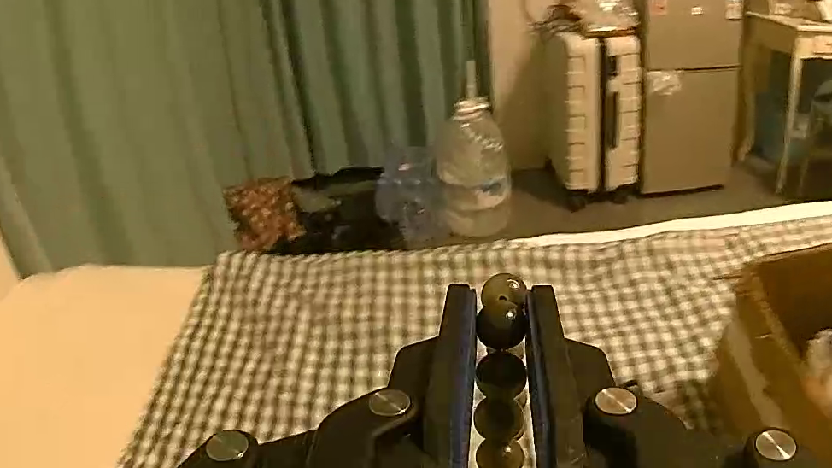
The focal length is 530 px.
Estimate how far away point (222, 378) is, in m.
0.46
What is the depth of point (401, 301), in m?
0.56
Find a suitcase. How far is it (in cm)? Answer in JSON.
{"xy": [590, 74], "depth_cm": 172.3}
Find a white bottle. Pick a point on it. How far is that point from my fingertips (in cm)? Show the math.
Where the fingertips would meet: pixel (493, 304), depth ≈ 13.1 cm
White bottle: pixel (471, 159), depth ≈ 167.1 cm
Ahead = object depth − fingertip depth = 167.1 − 13.1 = 154.0 cm
Right of the fingertips ≈ -7.1 cm
Down from the fingertips ≈ -6.1 cm
Straight-line distance = √(ahead² + right² + down²) = √(154.0² + (-7.1)² + (-6.1)²) = 154.3 cm
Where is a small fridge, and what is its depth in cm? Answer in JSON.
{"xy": [689, 28], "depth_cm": 172.0}
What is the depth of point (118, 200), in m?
0.93
